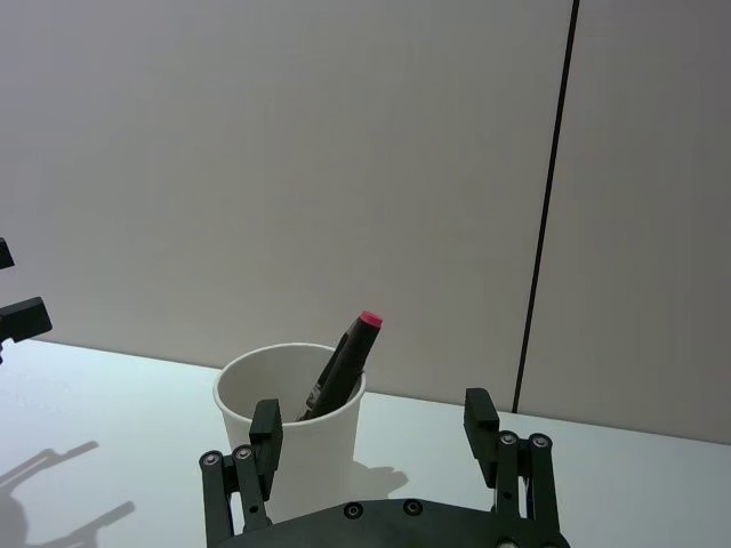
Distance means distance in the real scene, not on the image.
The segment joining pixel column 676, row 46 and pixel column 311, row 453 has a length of 13.5 in.
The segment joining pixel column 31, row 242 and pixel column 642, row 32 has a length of 23.6 in.
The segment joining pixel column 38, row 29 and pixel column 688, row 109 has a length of 20.5 in.
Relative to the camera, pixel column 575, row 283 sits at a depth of 14.8 in.
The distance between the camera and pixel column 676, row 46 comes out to 11.4 in.
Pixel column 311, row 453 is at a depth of 9.8 in.
